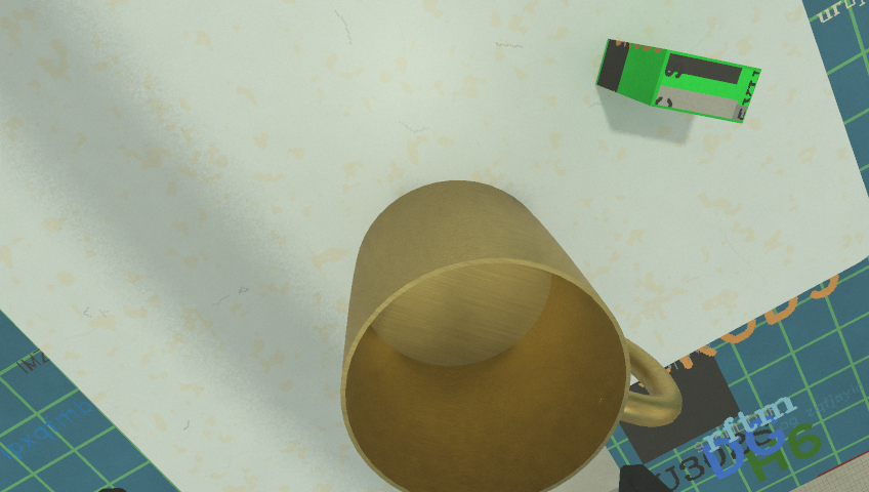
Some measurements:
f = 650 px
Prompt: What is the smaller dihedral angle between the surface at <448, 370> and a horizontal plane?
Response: about 86°

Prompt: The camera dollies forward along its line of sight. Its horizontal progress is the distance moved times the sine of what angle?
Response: about 22°

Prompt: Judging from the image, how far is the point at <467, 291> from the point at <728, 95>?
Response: about 4.6 in

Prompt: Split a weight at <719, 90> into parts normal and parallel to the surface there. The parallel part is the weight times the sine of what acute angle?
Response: about 0°

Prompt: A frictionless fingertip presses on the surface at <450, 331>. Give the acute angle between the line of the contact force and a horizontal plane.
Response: about 90°

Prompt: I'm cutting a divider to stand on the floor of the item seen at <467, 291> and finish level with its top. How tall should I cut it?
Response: about 3.1 in

